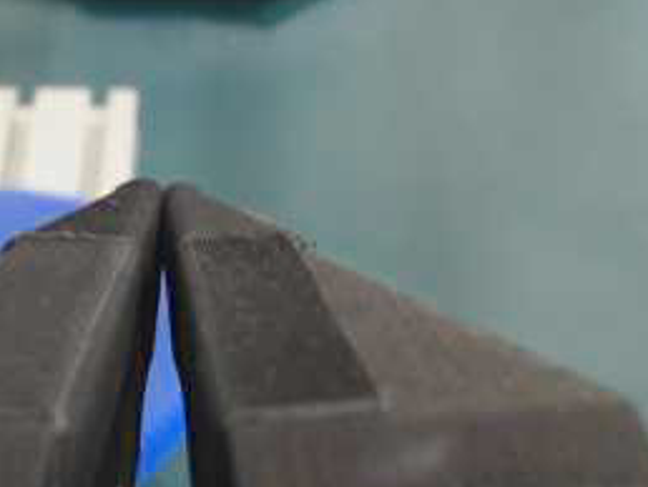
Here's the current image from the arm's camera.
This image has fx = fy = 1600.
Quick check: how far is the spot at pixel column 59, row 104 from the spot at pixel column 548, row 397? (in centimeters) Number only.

60.5

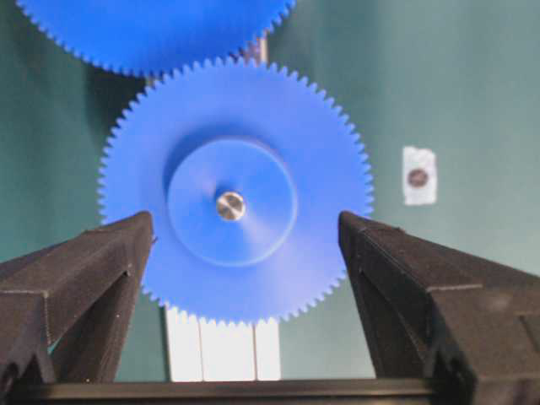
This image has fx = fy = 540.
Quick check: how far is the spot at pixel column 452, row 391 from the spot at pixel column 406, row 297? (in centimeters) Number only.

2.3

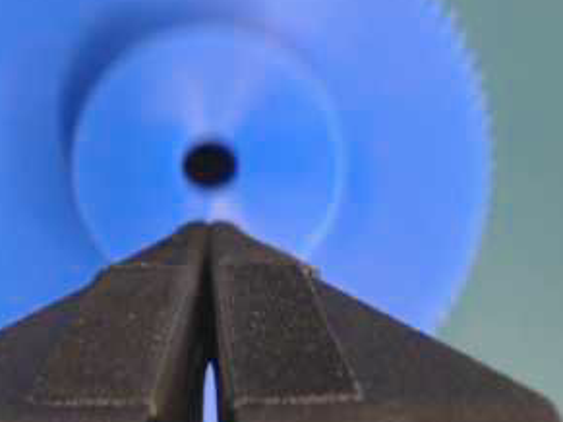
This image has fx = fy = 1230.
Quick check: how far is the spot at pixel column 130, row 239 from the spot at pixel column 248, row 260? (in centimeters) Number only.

10.9

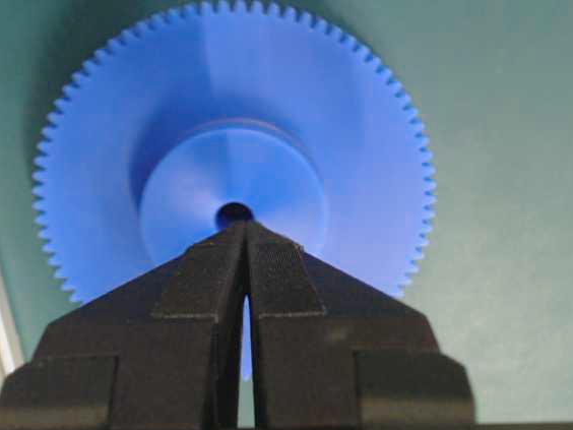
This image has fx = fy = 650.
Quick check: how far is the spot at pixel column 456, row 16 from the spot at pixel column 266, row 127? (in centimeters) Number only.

6.6

